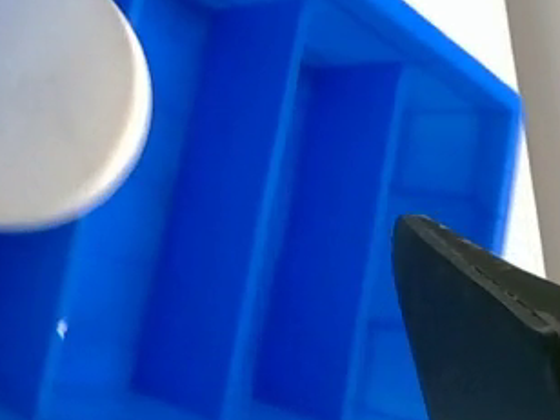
Query: Would you say pixel column 371, row 402 sits under 100 centimetres away from the camera? Return a boolean.
Result: True
Query: How far is it from pixel column 204, row 330 over to pixel column 15, row 42? Roughly is fine. Don't use digits.
Result: Fourteen centimetres.
Query: What's farther from the viewpoint: pixel column 113, row 397 or pixel column 15, row 42?
Result: Pixel column 113, row 397.
Query: Between pixel column 390, row 148 and pixel column 130, row 244, which is further from where the shot was taken?
Result: Pixel column 390, row 148.
